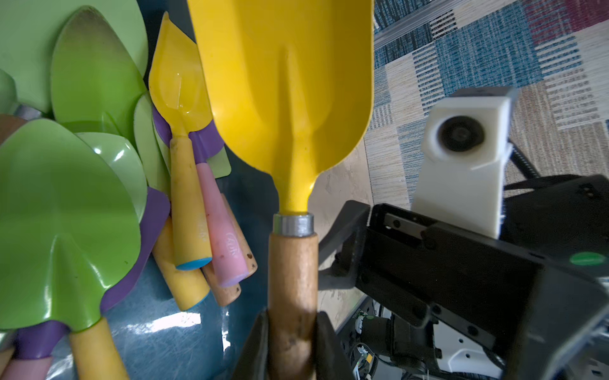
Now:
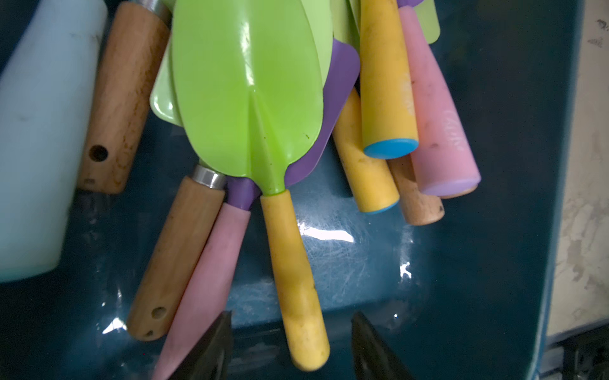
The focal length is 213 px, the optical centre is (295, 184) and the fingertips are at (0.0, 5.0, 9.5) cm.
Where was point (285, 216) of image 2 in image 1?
[99, 346]
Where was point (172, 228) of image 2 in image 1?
out of view
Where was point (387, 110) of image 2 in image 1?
[189, 240]
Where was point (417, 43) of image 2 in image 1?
[211, 188]
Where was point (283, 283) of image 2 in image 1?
out of view
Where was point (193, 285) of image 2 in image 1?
out of view
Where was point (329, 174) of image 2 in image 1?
[152, 283]
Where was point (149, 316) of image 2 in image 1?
out of view
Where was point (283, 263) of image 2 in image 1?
out of view
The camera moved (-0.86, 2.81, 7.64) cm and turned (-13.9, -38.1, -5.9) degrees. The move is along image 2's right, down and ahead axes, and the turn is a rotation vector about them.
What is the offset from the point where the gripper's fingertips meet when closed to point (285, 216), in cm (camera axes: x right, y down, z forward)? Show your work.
Same point in image 1: (99, 346)
Lens distortion: small, but non-square pixels can throw off triangulation
Depth by eye: about 12.1 cm
Right of the camera = (x - centre x) * depth / focal length = (285 - 295) * 12.1 / 213 = -0.6 cm
Down from the camera = (y - centre y) * depth / focal length = (216 - 184) * 12.1 / 213 = 1.8 cm
From the fingertips = (right, down, depth) - fingertips = (-0.6, 1.8, 12.1) - (0.0, 5.0, 9.5) = (-0.6, -3.2, 2.6) cm
Between the fingers? no
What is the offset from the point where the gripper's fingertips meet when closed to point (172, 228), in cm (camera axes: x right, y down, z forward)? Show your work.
Same point in image 1: out of view, so can't triangulate
Depth by eye: about 11.1 cm
Right of the camera: about -6.4 cm
Down from the camera: about 2.1 cm
From the fingertips = (right, down, depth) - fingertips = (-6.4, 2.1, 11.1) - (0.0, 5.0, 9.5) = (-6.4, -2.9, 1.6) cm
Between the fingers? no
